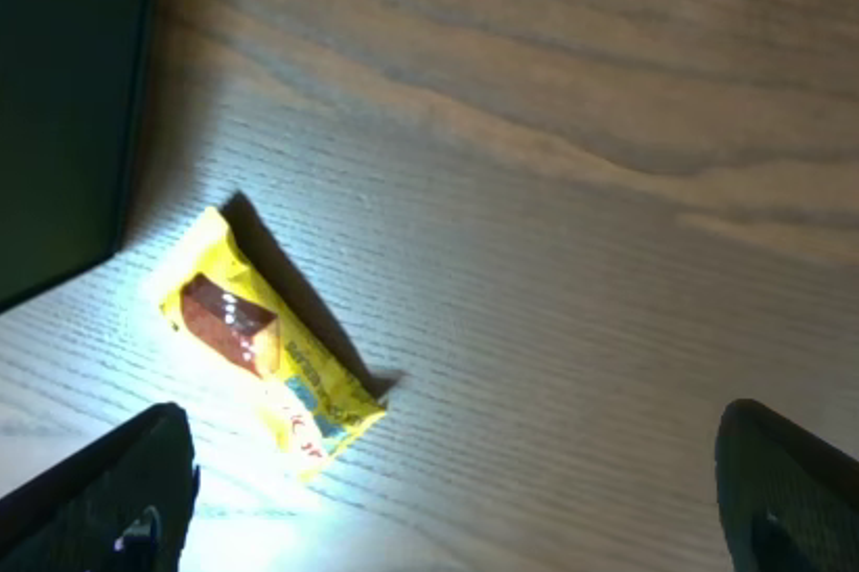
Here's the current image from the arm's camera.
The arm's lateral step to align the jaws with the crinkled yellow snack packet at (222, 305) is 9.0 centimetres to the left.
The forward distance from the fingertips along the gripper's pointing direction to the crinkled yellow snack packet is 15.7 centimetres.
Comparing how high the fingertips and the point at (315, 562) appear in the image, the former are higher.
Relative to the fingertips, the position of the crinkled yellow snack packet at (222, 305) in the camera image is higher.
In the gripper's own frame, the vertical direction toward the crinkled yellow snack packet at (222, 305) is down.
